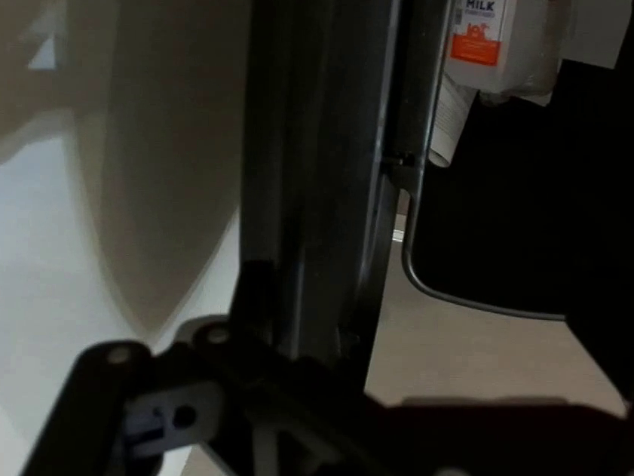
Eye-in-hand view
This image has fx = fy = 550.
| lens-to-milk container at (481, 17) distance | 65.4 cm. |
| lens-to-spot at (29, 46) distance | 15.6 cm. |
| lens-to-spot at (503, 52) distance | 65.8 cm. |
